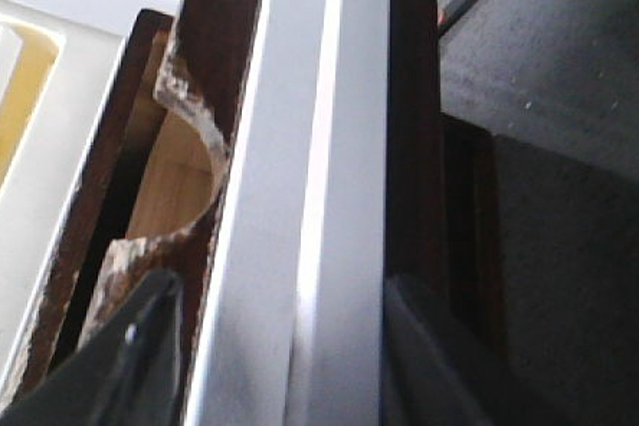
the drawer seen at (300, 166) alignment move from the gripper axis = Right by 4 mm; up by 22 mm.
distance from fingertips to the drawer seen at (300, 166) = 26 mm.
